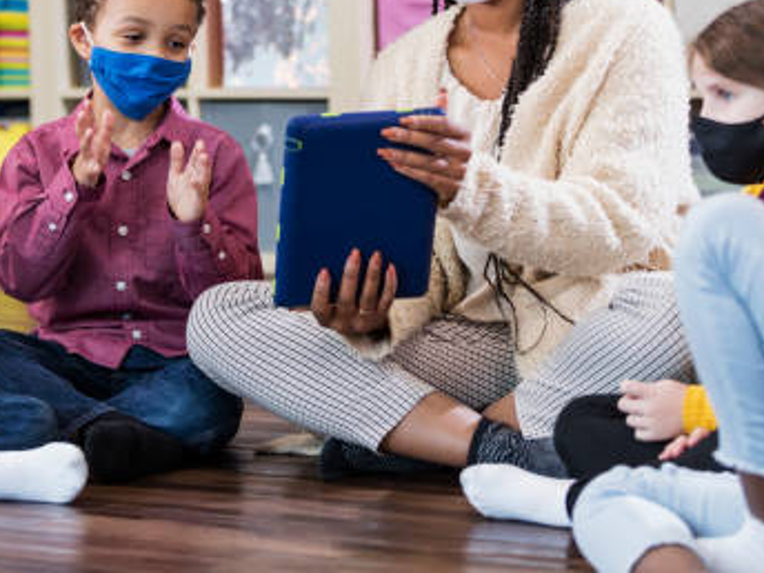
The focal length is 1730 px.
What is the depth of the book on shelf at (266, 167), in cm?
406.2
